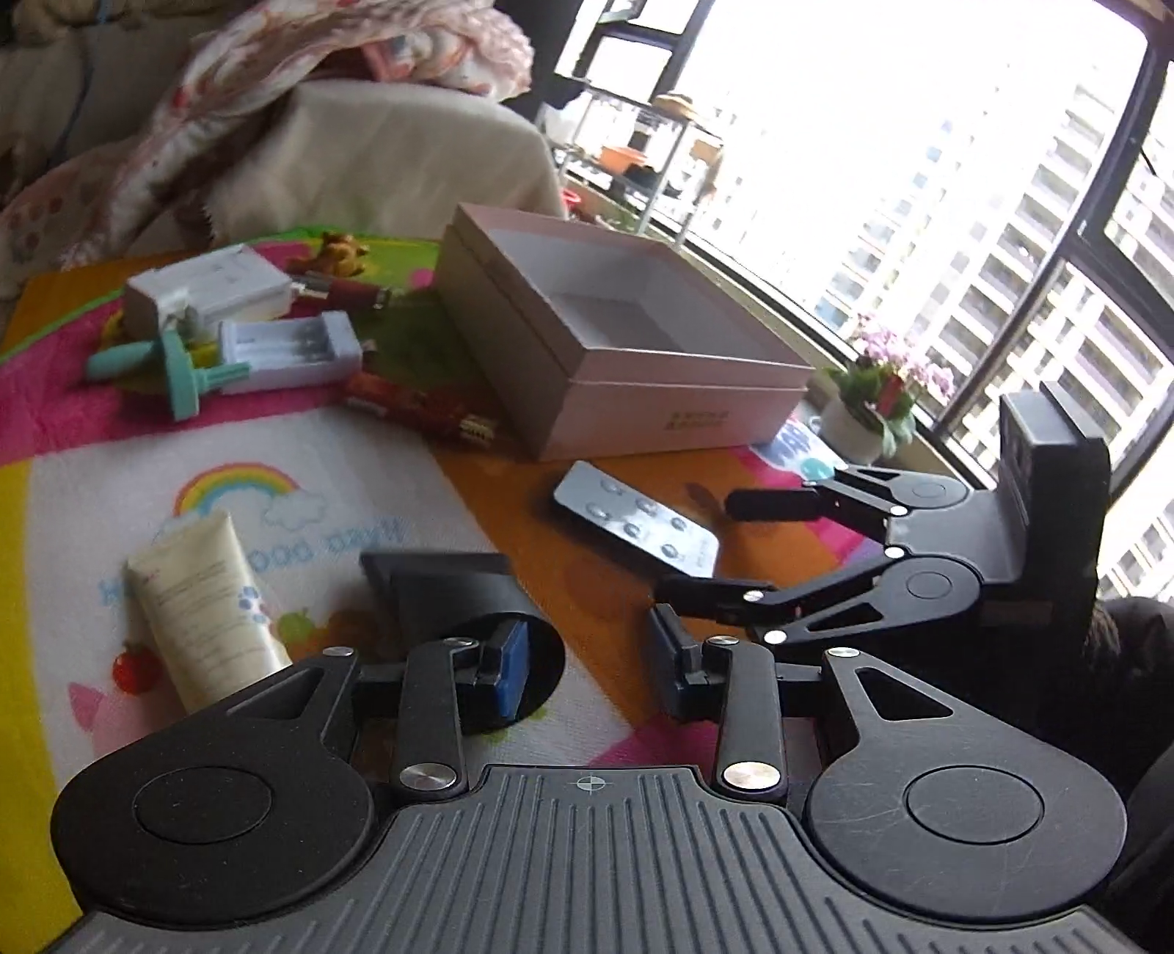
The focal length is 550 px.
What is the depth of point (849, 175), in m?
1.86
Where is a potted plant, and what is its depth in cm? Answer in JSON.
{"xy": [874, 404], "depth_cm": 161.8}
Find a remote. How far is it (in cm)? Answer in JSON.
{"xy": [639, 525], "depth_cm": 25.8}
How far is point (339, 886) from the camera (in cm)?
4.1
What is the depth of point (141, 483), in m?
0.17
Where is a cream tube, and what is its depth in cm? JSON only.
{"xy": [210, 602], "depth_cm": 14.0}
